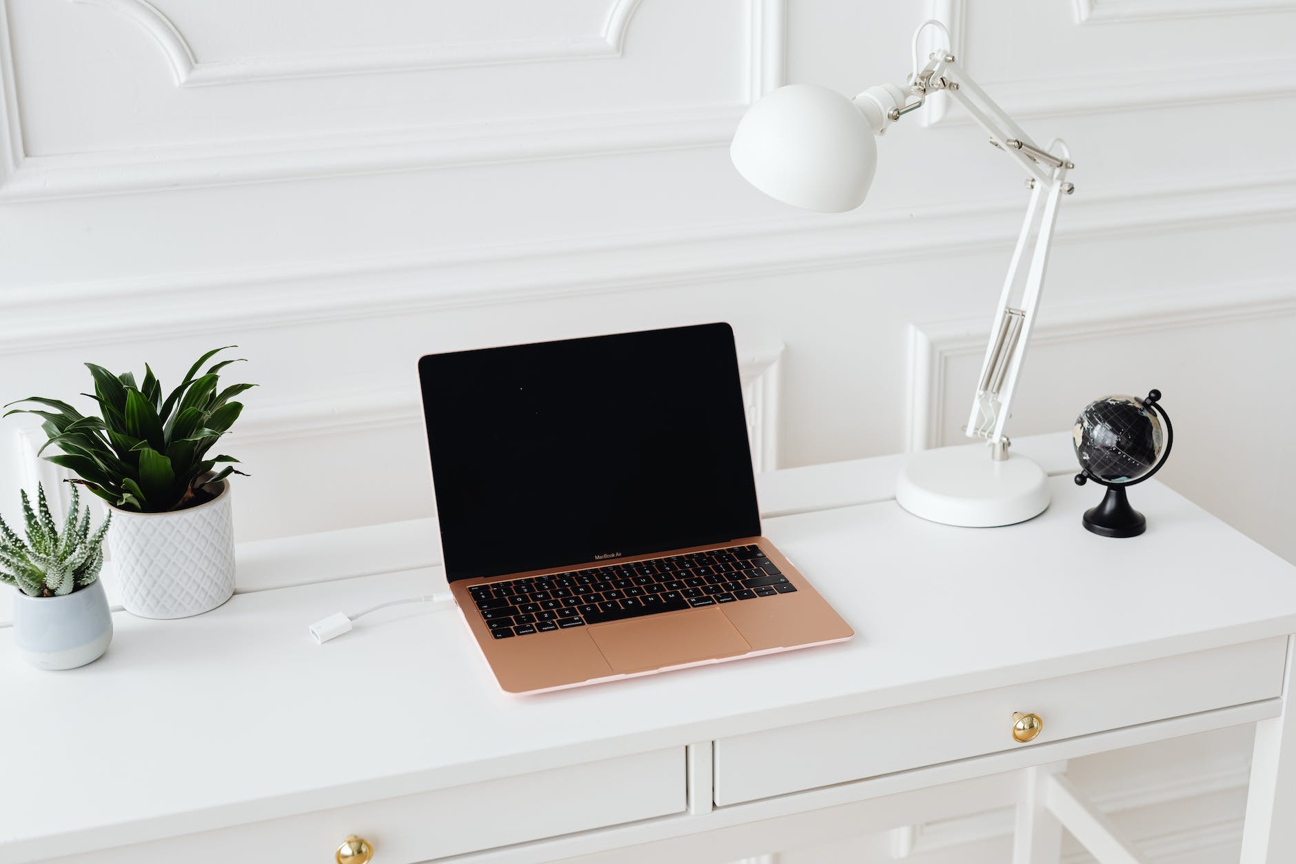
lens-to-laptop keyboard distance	1.73 metres
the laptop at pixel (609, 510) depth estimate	1.79 metres
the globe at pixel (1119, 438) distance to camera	1.80 metres
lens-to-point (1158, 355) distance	2.22 metres
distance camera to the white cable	1.68 metres
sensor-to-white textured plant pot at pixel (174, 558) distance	1.69 metres
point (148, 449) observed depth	1.65 metres
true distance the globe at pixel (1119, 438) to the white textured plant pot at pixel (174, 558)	0.88 metres
